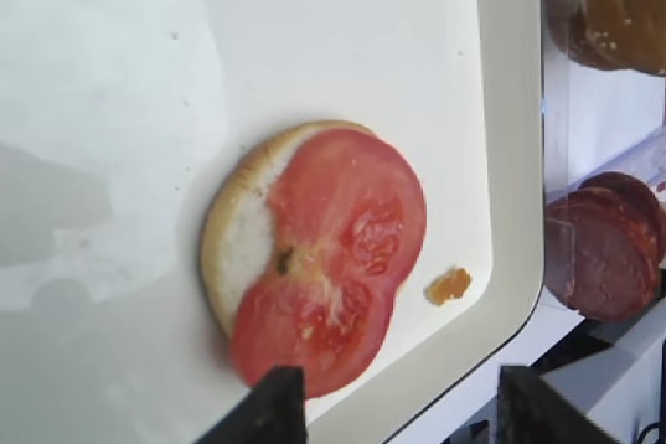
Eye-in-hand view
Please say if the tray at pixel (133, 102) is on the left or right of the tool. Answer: left
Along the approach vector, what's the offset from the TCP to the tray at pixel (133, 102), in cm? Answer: Approx. 7 cm.
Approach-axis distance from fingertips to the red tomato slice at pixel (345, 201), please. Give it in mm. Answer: 87 mm or so.
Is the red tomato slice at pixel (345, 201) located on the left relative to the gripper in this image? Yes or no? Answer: Yes.
